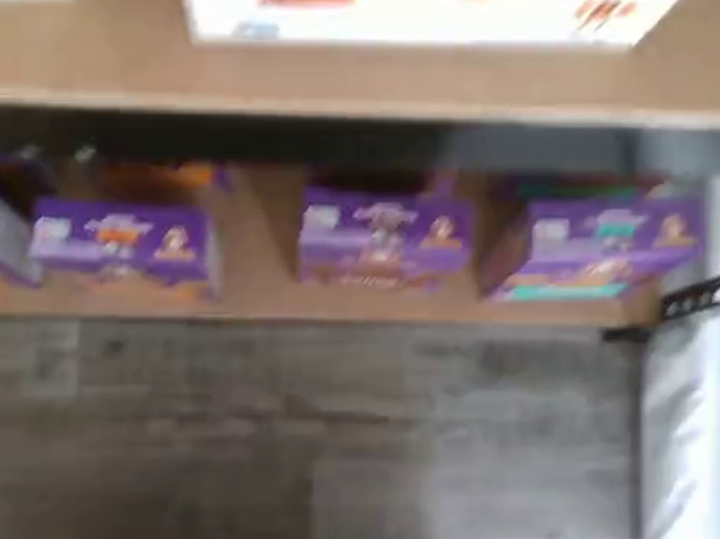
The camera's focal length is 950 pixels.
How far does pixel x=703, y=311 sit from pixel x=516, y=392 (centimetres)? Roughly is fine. 23cm
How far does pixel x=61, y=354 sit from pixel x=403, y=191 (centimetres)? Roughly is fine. 40cm
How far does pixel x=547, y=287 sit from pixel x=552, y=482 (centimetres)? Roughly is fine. 24cm
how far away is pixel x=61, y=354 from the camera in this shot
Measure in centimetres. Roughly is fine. 100cm
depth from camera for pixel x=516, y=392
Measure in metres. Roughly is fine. 1.02m
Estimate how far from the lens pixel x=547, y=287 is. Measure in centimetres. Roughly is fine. 88cm
